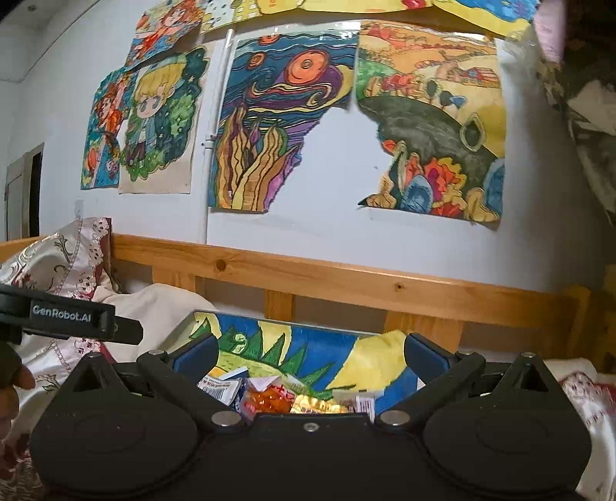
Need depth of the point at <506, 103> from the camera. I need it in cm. 34.1
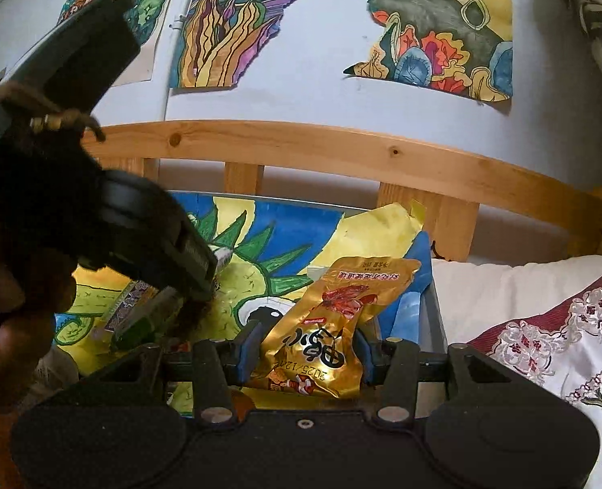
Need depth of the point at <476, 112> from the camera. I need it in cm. 32.4
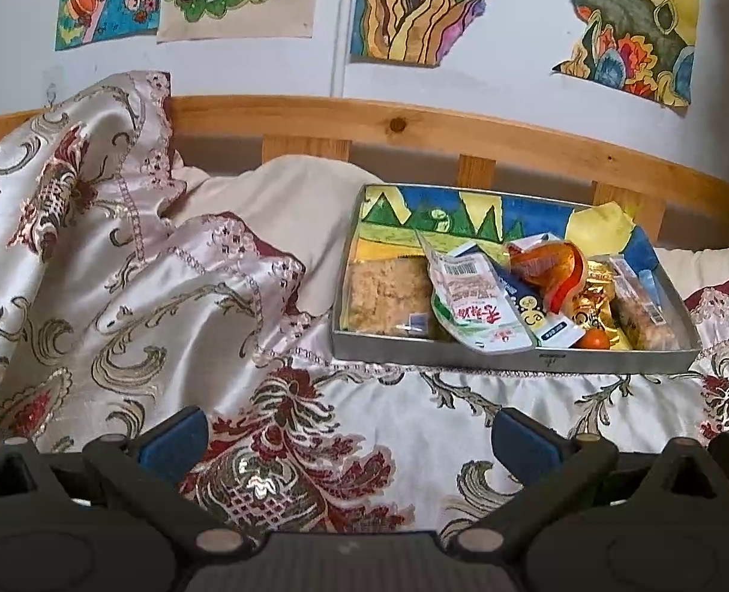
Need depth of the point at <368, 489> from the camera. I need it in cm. 24.2
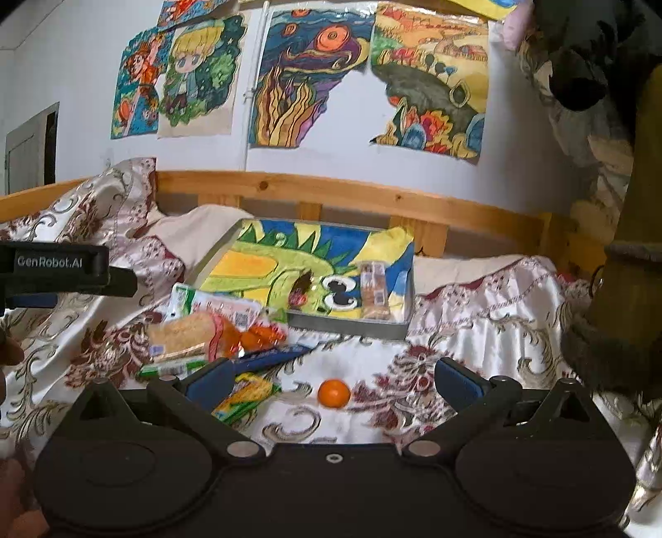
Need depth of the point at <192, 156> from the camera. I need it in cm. 69.7
